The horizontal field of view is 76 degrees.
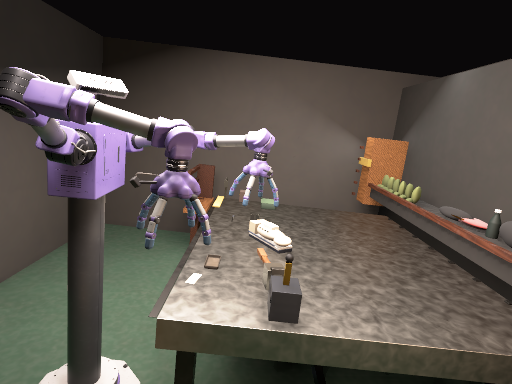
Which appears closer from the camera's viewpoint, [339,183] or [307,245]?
[307,245]

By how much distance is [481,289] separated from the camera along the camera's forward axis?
5.583ft

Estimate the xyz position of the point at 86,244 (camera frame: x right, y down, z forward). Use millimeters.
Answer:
(-747, 232, 1442)

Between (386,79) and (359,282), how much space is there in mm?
3125

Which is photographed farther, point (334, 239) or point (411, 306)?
point (334, 239)

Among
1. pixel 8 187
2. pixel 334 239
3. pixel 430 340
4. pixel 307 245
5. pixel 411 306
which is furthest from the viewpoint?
pixel 8 187

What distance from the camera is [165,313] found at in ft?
3.859

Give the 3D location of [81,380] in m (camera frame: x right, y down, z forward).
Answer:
(-0.839, 0.906, 1.572)

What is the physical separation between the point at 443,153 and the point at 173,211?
3.121 m

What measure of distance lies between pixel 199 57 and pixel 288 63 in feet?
3.490

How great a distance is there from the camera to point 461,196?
2.599 metres

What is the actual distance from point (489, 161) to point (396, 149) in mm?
1301

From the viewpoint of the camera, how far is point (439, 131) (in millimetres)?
3016

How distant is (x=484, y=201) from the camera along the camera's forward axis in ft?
7.675

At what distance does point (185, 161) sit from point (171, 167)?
4.1cm

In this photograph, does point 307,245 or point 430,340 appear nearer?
point 430,340

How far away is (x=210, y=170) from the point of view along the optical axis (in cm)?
394.0

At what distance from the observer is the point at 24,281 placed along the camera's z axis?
106.84 inches

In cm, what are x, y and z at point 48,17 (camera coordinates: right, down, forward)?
(-181.8, -152.9, 286.5)

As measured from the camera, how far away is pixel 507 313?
1475 millimetres

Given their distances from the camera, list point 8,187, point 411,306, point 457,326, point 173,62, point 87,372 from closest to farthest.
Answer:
point 457,326, point 411,306, point 87,372, point 8,187, point 173,62

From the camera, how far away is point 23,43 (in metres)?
2.605

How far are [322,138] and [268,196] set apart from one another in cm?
99.7
